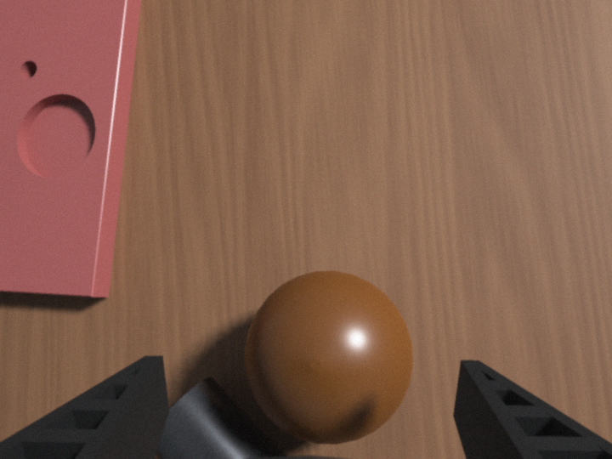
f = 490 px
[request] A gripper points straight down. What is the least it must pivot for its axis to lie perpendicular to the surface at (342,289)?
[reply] 52 degrees
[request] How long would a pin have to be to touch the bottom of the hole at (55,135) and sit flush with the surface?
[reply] 0.6 centimeters
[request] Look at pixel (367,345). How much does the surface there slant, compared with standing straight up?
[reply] 54 degrees
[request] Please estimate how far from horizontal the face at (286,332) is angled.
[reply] 24 degrees
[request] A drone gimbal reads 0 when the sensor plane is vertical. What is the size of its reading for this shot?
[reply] 77 degrees
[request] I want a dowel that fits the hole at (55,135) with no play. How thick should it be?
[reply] 3.9 centimeters
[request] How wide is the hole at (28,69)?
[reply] 0.9 centimeters
